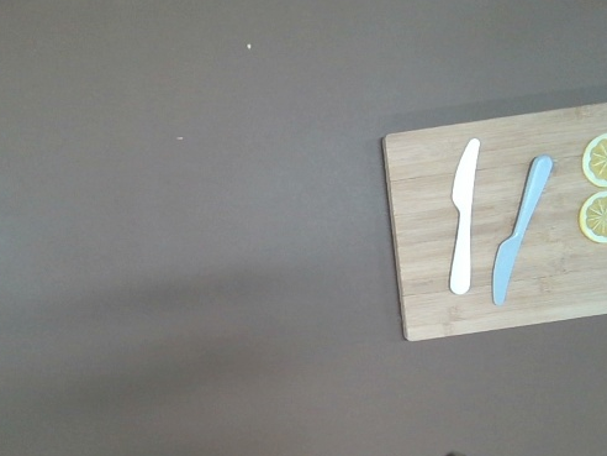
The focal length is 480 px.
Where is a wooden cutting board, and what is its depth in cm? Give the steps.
Position in the image: (569, 276)
Edges: (524, 115), (553, 320)
Size in pixels = sqrt((553 - 524)**2 + (320 - 115)**2) = 207 px
Actual size ~ 23.7 cm
Depth = focal length * actual size / size in pixels = 480 * 23.7 / 207 = 55.0 cm
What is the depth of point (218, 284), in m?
0.562
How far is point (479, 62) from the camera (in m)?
0.529
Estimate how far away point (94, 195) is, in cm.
54.8
